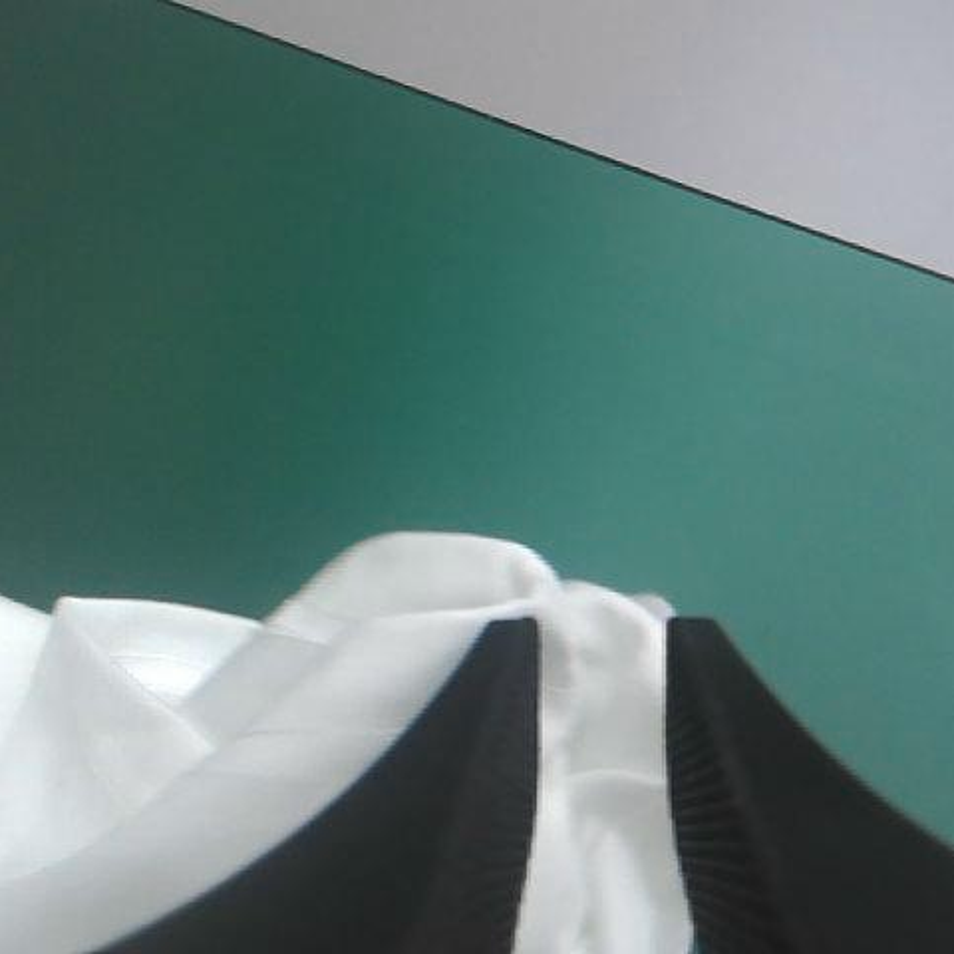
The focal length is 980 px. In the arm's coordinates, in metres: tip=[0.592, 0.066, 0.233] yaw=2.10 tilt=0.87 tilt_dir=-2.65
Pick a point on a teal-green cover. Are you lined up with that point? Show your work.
Teal-green cover: at (283, 307)
Spot straight below the gripper: (560, 817)
Gap right in the picture ~ -0.095 m
Gap up in the picture ~ 0.160 m
Picture right, in the arm's axes = (cos(yaw), sin(yaw)) = (cos(2.10), sin(2.10)) = (-0.505, 0.863)
Picture up, in the arm's axes = (-sin(yaw), cos(yaw)) = (-0.863, -0.505)
Move = gap right * picture right + gap up * picture up = -0.095 * (-0.505, 0.863) + 0.160 * (-0.863, -0.505) = (-0.090, -0.163) m
Goal = tip + move = (0.592, 0.066) + (-0.090, -0.163) = (0.502, -0.097) m
Length of the move = sqrt((-0.090)**2 + (-0.163)**2) = 0.186 m
Lined up (within 0.02 m)? 0.186 >= 0.02, so no
